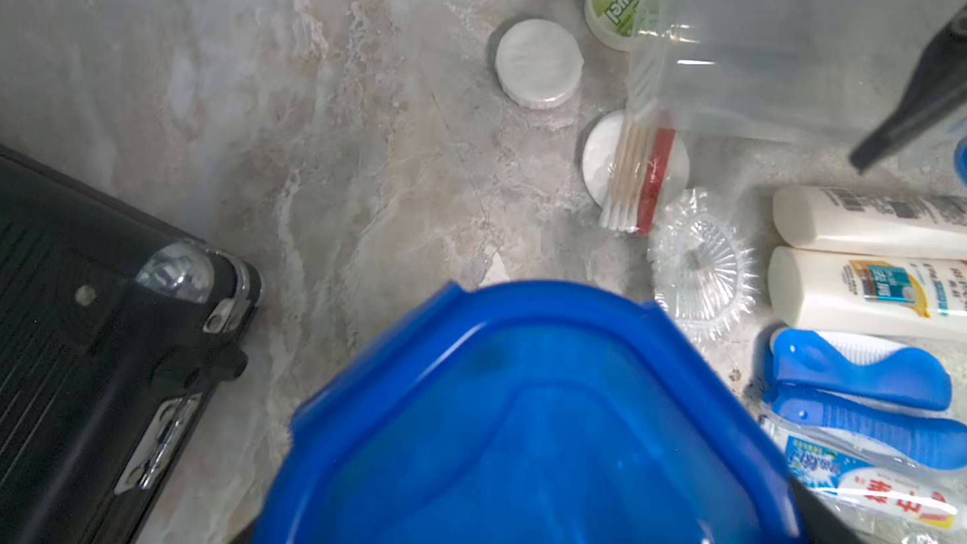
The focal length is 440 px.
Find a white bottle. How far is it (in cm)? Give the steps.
Location: (827, 219)
Endpoints: (902, 255), (907, 194)
Size in the image = sqrt((907 - 902)^2 + (255 - 194)^2) = 61 px
True size ≈ 3.1 cm
Depth = focal length * true size / size in the image = 440 * 3.1 / 61 = 22.4 cm
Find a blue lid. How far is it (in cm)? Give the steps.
Location: (603, 497)
Endpoints: (292, 447), (772, 444)
Size in the image = sqrt((772 - 292)^2 + (447 - 444)^2) = 480 px
True size ≈ 7.0 cm
Depth = focal length * true size / size in the image = 440 * 7.0 / 480 = 6.4 cm
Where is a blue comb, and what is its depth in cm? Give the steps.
Location: (871, 368)
Endpoints: (771, 350), (950, 382)
Size in the image = sqrt((950 - 771)^2 + (382 - 350)^2) = 182 px
True size ≈ 9.9 cm
Depth = focal length * true size / size in the image = 440 * 9.9 / 182 = 23.9 cm
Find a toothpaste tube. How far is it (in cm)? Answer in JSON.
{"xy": [831, 472], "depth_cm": 21.9}
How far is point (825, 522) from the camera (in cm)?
6.6
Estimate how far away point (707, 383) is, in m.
0.07
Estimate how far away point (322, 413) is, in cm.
6.3
